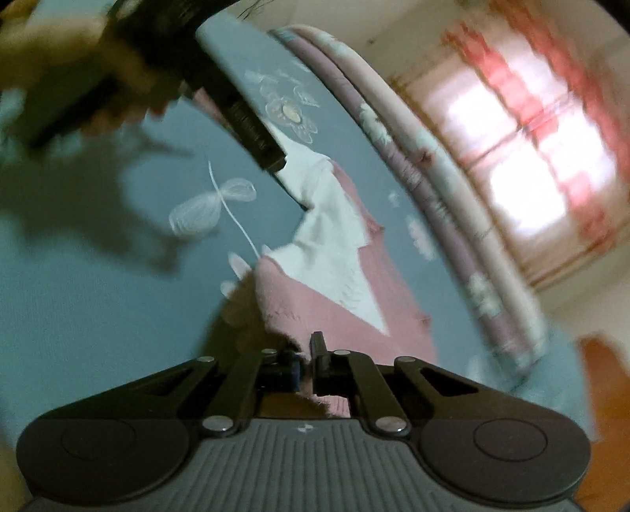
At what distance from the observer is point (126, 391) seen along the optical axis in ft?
0.204

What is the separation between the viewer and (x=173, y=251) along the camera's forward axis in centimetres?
22.7

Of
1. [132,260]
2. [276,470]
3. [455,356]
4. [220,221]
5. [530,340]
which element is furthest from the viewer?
[530,340]

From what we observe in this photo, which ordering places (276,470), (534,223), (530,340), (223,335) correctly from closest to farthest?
(276,470)
(223,335)
(530,340)
(534,223)

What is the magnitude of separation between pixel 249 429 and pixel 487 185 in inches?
98.01

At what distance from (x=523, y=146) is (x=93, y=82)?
2.544 metres

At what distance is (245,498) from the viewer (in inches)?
1.43

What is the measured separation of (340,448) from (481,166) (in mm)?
2499

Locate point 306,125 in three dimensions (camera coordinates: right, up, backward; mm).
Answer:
(0, 323, -591)

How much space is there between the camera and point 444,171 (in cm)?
86.2

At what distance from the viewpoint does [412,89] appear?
82.34 inches

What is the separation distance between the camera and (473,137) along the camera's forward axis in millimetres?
1905

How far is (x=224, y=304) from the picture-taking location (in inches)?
9.43

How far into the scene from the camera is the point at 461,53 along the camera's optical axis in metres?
1.717

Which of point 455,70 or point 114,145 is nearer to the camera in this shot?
point 114,145

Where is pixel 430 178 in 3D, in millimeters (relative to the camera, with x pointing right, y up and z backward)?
(416, 317, -897)

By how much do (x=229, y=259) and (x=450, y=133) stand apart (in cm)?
242.7

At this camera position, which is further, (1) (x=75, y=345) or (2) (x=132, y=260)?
(2) (x=132, y=260)

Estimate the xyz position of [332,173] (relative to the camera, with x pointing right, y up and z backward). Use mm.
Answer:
(40, 156, -445)

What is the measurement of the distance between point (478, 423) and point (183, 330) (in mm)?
198

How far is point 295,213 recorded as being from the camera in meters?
0.383

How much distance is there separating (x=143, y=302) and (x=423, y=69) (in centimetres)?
276.3

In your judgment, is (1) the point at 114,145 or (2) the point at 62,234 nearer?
(2) the point at 62,234
